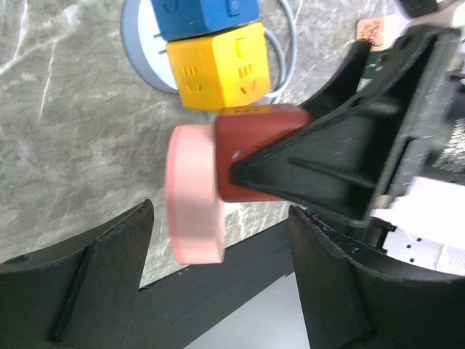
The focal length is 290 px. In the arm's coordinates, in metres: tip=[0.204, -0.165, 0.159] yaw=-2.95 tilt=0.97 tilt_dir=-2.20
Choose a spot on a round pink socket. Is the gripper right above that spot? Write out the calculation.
Round pink socket: at (194, 205)
Where the gripper would land: (198, 201)
Error right in the image ≈ -0.002 m
Error up in the image ≈ -0.003 m
Image right, in the arm's axes = (cos(yaw), sin(yaw)) = (cos(-2.95), sin(-2.95)) = (-0.982, -0.190)
Image up, in the arm's axes = (-sin(yaw), cos(yaw)) = (0.190, -0.982)
Move = error right × image right + error up × image up = -0.002 × (-0.982, -0.190) + (-0.003) × (0.190, -0.982) = (0.001, 0.003) m
Target = tip + move = (0.204, -0.165) + (0.001, 0.003) = (0.205, -0.162) m
Distance to move = √(0.001² + 0.003²) = 0.003 m
Lined up (within 0.02 m)? 0.003 < 0.02, so yes
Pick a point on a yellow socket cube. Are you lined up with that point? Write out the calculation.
Yellow socket cube: at (220, 68)
Where the gripper would land: (198, 201)
Error right in the image ≈ 0.061 m
Error up in the image ≈ 0.076 m
Image right, in the arm's axes = (cos(yaw), sin(yaw)) = (cos(-2.95), sin(-2.95)) = (-0.982, -0.190)
Image up, in the arm's axes = (-sin(yaw), cos(yaw)) = (0.190, -0.982)
Move = error right × image right + error up × image up = 0.061 × (-0.982, -0.190) + 0.076 × (0.190, -0.982) = (-0.045, -0.086) m
Target = tip + move = (0.204, -0.165) + (-0.045, -0.086) = (0.159, -0.251) m
Distance to move = √((-0.045)² + (-0.086)²) = 0.097 m
Lined up (within 0.02 m)? 0.097 ≥ 0.02, so no
